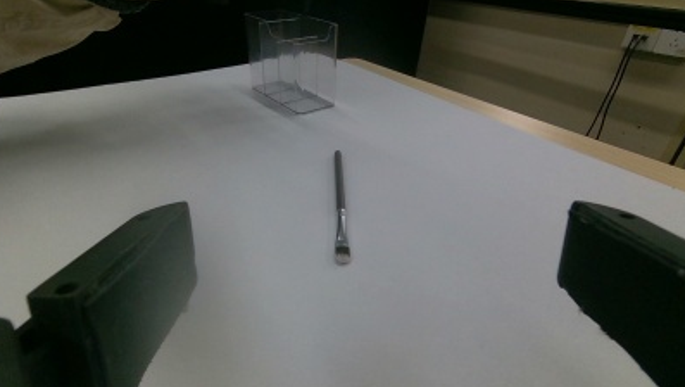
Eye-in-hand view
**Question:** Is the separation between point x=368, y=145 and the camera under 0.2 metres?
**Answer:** no

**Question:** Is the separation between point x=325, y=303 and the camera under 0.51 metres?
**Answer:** yes

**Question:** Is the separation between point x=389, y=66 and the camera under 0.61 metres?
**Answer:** no

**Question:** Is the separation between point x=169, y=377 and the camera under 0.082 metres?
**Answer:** no

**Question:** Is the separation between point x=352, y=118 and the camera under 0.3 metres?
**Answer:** no

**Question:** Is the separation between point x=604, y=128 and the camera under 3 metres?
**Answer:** yes

